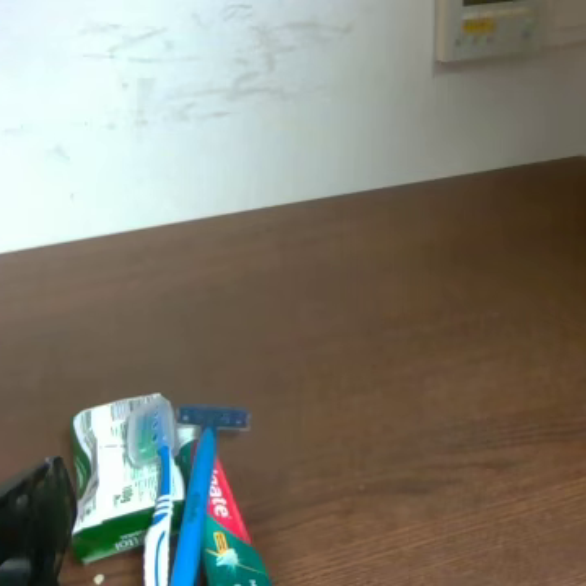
Query: The small green-and-white Dettol carton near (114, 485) left of the gripper? (yes/no)
Result: Yes
Query: The toothpaste tube near (241, 562) left of the gripper? (yes/no)
Result: Yes
Query: How much approach distance remains between the fingertips and the small green-and-white Dettol carton?
Result: The small green-and-white Dettol carton: 12.9 cm.
Query: What's the remaining forward stroke to the toothpaste tube near (241, 562)?
Result: Close to 9.8 cm.
Query: For the small green-and-white Dettol carton, give the up-or-down offset from the gripper's boresight in the wrist image.
Result: 13.0 cm down in the wrist view.
